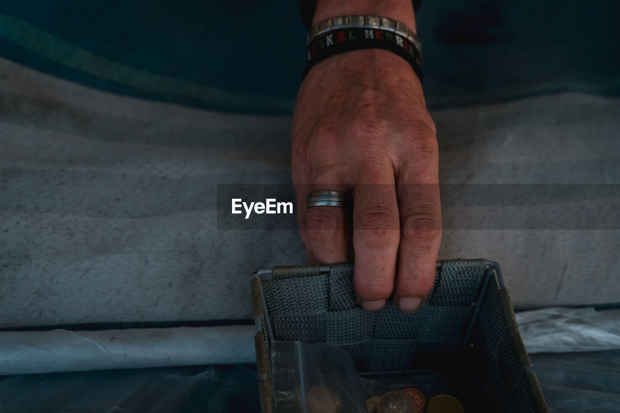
How distant is the black wristband at [361, 42] from the silver ring at [325, 199]? Roughly is fine.
0.13m
Need to know how much deeper the point at [145, 87] is than the silver ring at [325, 199]. Roughly is fine.
0.18m
Camera-to-point at [293, 287] range? Roughly is fine.
0.29m
